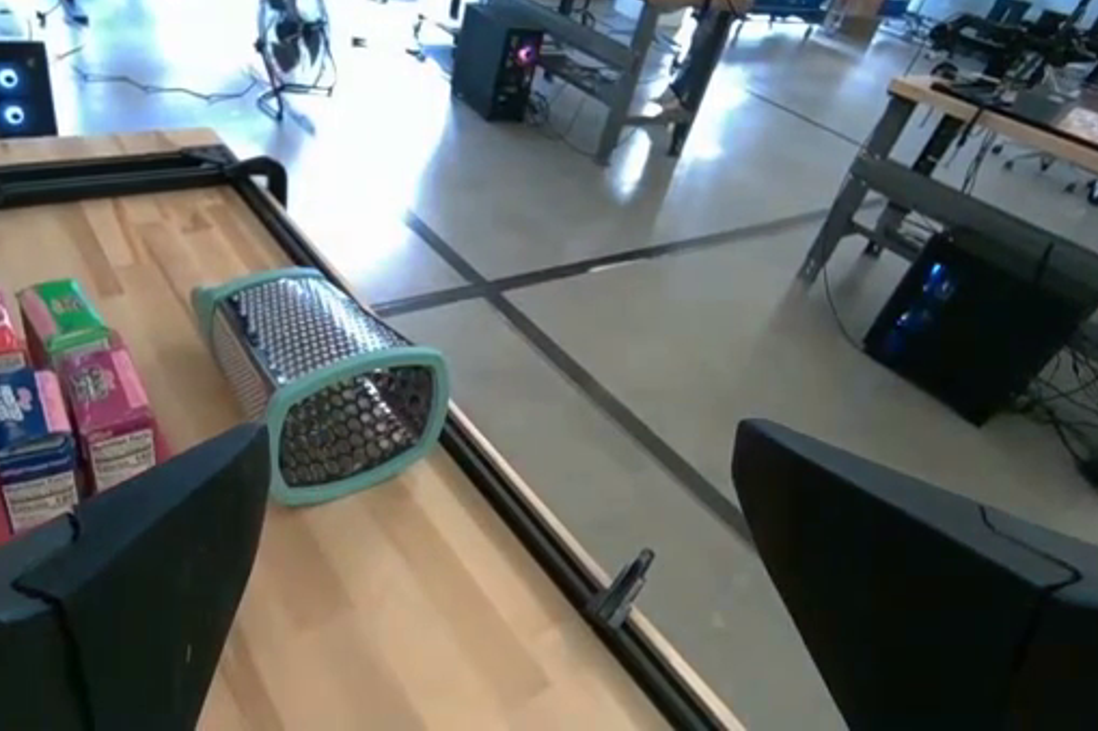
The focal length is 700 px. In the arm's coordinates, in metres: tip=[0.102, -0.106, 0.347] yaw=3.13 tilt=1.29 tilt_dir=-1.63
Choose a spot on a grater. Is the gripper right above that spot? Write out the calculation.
Grater: at (311, 365)
Where the gripper would land: below the picture
Error right in the picture ≈ -0.076 m
Error up in the picture ≈ 0.310 m
Picture right, in the arm's axes = (cos(yaw), sin(yaw)) = (cos(3.13), sin(3.13)) = (-1.000, 0.012)
Picture up, in the arm's axes = (-sin(yaw), cos(yaw)) = (-0.012, -1.000)
Move = error right · picture right + error up · picture up = -0.076 · (-1.000, 0.012) + 0.310 · (-0.012, -1.000) = (0.072, -0.311) m
New position = tip + move = (0.102, -0.106) + (0.072, -0.311) = (0.174, -0.417) m
Distance to move = √(0.072² + (-0.311)²) = 0.319 m
Lined up (within 0.02 m)? 0.319 ≥ 0.02, so no
